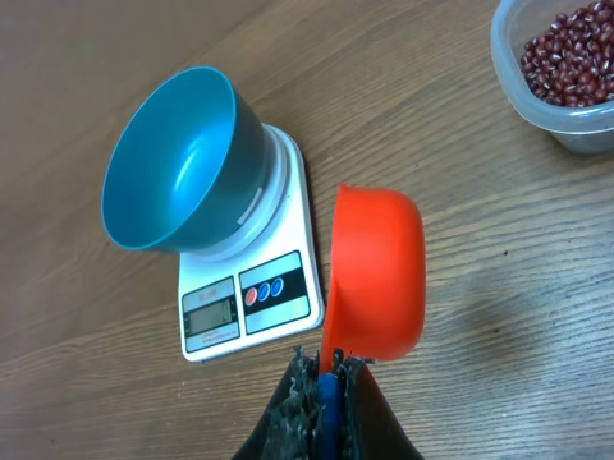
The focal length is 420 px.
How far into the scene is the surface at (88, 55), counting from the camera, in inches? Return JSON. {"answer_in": 24.1}
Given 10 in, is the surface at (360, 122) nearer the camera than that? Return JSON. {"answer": false}
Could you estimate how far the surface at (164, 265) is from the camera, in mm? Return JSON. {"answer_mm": 482}
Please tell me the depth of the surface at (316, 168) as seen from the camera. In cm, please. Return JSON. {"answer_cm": 39.3}
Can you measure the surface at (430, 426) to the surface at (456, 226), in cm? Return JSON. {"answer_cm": 13.5}
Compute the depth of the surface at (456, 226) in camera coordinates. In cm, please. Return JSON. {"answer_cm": 29.2}
